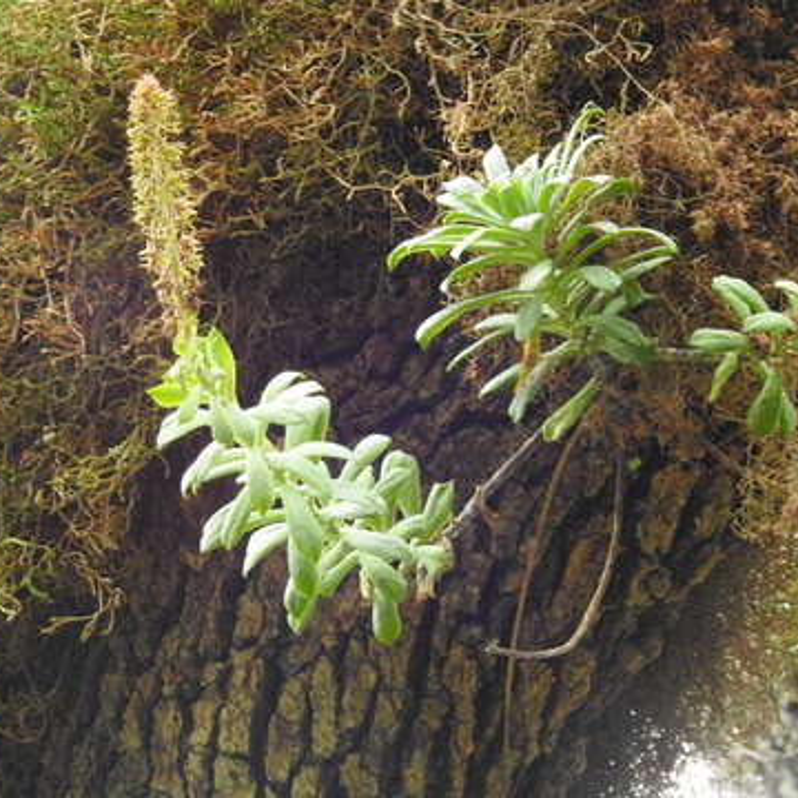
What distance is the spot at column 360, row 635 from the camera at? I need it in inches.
24.9 in
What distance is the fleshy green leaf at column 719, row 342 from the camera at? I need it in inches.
19.7 in
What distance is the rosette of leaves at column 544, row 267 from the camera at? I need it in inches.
18.9 in
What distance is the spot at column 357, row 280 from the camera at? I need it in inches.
25.9 in
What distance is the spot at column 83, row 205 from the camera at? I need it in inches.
25.6 in
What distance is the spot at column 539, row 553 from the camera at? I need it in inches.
24.1 in
